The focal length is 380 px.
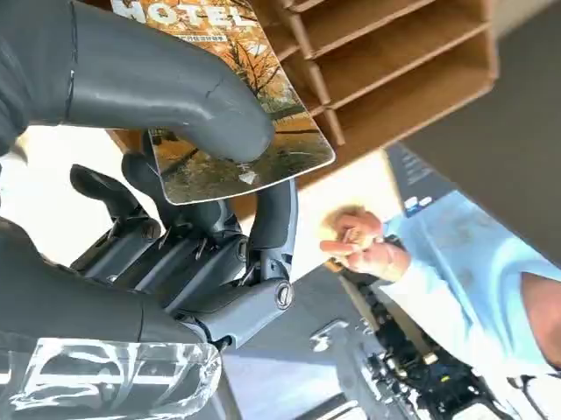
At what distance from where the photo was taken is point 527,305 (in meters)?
0.792

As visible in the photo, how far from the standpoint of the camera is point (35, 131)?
0.267 m

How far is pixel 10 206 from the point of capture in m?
0.304

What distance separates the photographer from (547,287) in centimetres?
78.8

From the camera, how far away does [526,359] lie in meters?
0.782

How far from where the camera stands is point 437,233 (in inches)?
35.95

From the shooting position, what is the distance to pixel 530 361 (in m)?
0.780

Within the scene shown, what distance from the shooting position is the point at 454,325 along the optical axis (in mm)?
813
